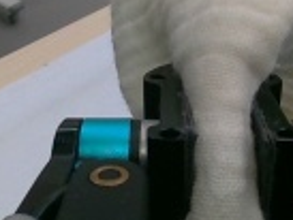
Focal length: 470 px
(1) Checking: how far is the surface at column 227, row 139 from my camera right now? In centimetres, please. Number only.
Solution: 8.9
(2) How far apart are the surface at column 227, row 139 and the surface at column 255, row 69 in real space, point to point? In centimetres, please. Number only.
Solution: 1.7
(3) How far is the surface at column 210, row 50 from the surface at column 253, row 69? In centimetres, please. Number only.
Solution: 1.0
(4) Measure the straight-line distance from the surface at column 150, row 148 to the surface at column 257, row 161. In centimetres, please. Number only.
Solution: 2.2
(5) The surface at column 150, row 148 — depth? In centimetres, please. Number only.
Solution: 8.2
(6) From this vantage point, how far off is the surface at column 210, row 50? In centimetres, please. Number only.
Solution: 9.6
(7) Depth to the surface at column 257, row 161, please. In centimetres, please. Number only.
Solution: 8.9
